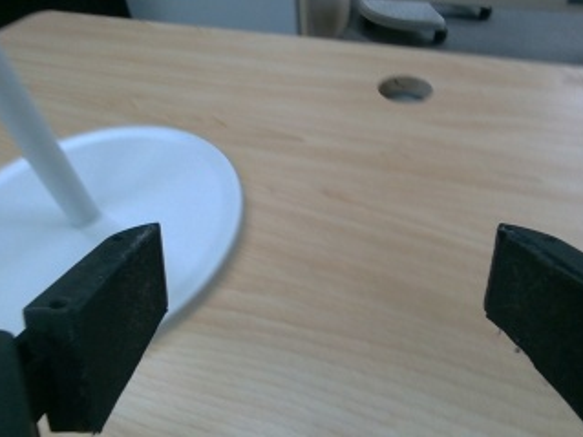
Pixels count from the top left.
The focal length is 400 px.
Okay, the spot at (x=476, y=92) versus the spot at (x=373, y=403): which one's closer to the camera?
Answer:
the spot at (x=373, y=403)
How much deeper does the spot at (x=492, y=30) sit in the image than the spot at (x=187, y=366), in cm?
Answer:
157.7 centimeters
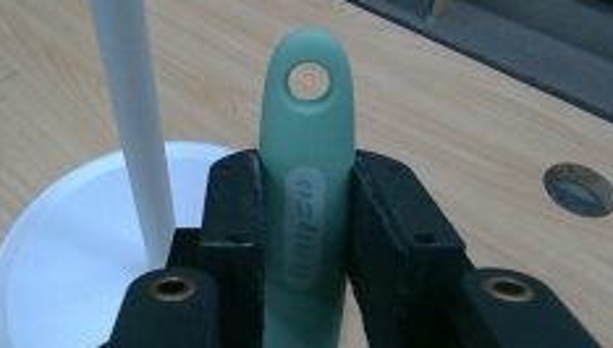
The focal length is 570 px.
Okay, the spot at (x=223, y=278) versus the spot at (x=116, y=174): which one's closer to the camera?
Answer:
the spot at (x=223, y=278)
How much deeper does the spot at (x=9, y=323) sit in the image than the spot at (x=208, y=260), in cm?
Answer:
22.4 centimeters
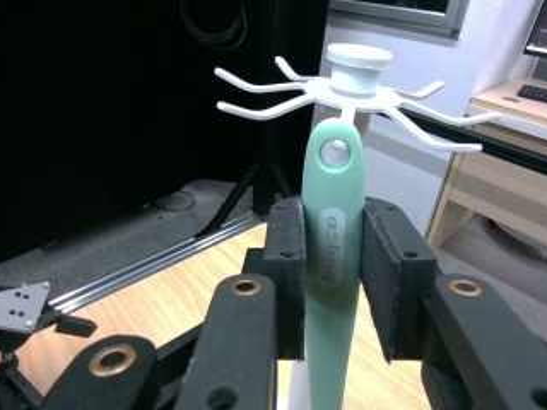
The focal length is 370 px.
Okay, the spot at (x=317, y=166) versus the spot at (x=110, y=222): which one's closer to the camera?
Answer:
the spot at (x=317, y=166)
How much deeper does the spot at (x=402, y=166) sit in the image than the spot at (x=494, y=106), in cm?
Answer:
34.6 centimeters
